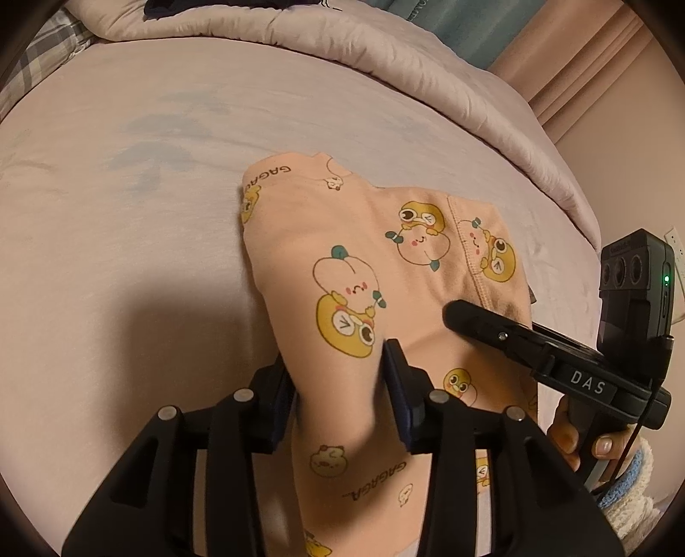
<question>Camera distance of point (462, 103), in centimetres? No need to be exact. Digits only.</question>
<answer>32</answer>
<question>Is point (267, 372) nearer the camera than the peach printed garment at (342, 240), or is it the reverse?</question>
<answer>point (267, 372)</answer>
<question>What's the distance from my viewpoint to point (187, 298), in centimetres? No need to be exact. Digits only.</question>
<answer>12</answer>
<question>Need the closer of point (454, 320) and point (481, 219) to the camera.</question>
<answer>point (454, 320)</answer>
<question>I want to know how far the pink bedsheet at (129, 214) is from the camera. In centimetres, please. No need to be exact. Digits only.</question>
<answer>12</answer>
